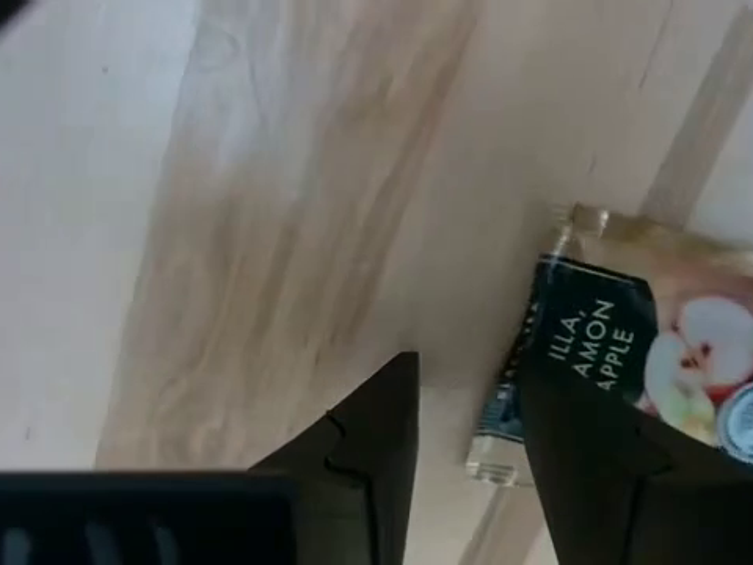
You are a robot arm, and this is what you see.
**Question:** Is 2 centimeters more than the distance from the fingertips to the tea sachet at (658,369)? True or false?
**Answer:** false

